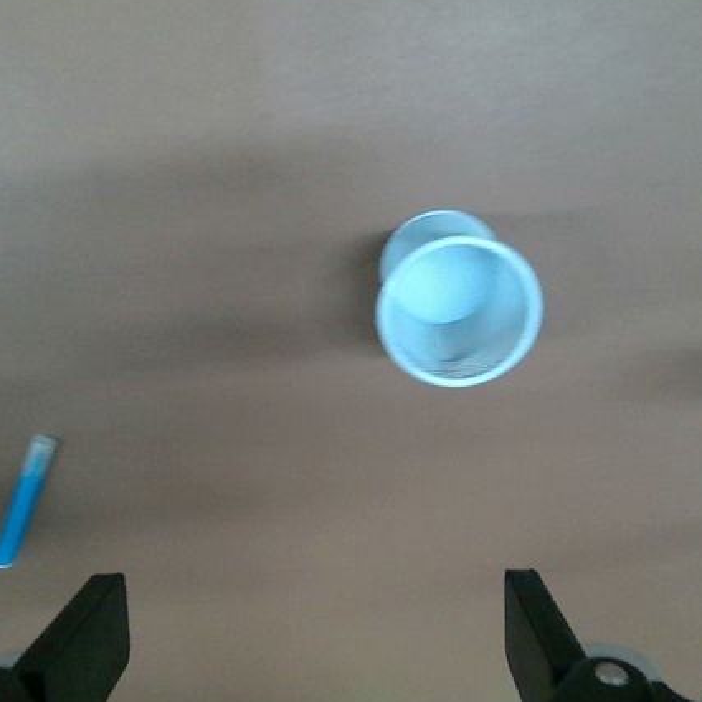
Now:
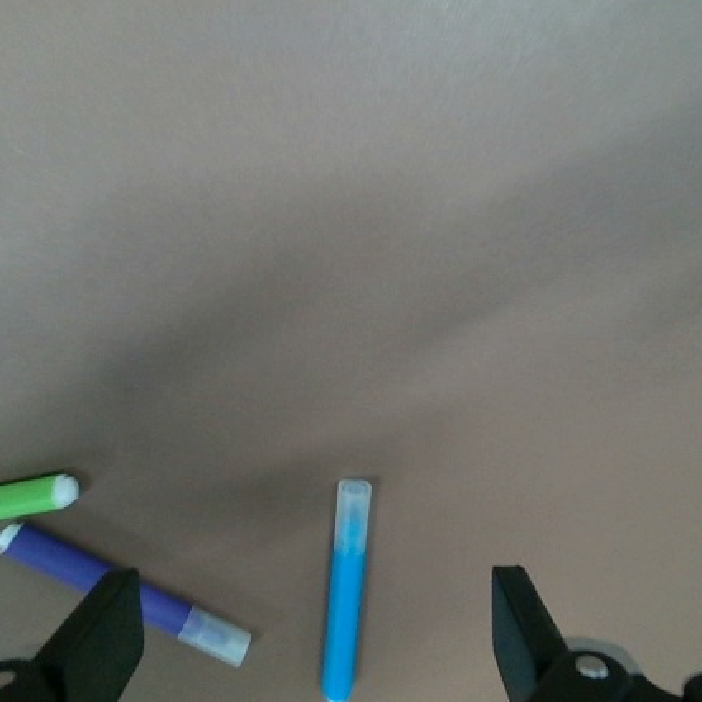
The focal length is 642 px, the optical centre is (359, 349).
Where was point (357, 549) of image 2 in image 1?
[37, 475]
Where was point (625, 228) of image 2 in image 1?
[226, 356]
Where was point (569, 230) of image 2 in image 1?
[195, 346]
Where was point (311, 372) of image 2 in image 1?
[37, 368]
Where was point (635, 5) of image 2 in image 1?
[250, 251]
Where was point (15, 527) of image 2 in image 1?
out of view
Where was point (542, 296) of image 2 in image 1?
[175, 374]
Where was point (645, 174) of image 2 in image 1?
[241, 332]
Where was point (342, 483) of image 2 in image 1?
[37, 436]
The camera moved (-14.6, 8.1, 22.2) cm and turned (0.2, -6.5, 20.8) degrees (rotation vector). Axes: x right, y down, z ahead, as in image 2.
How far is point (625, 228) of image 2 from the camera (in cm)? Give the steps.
In image 1: (226, 356)
Lens distortion: small
Without the rotation = (226, 356) rotated by (-0.2, 6.5, -20.8) degrees = (310, 391)
Shift in x = 310 - 625 = -315 px
Pixels from centre = 310 - 359 = -49 px
Depth = (focal length * move right - pixels from centre * move ahead) / shift = (642 * (-14.6) - (-49) * 22.2) / (-315) = (-9373.2 - (-1087.8)) / (-315) = -8285.4 / (-315) = 26.3 cm
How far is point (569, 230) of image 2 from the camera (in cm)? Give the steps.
In image 1: (195, 346)
Lens distortion: small
Without the rotation = (195, 346) rotated by (-0.2, 6.5, -20.8) degrees = (279, 393)
Shift in x = 279 - 569 = -290 px
Pixels from centre = 279 - 359 = -80 px
Depth = (focal length * move right - pixels from centre * move ahead) / shift = (642 * (-14.6) - (-80) * 22.2) / (-290) = (-9373.2 - (-1776)) / (-290) = -7597.2 / (-290) = 26.2 cm
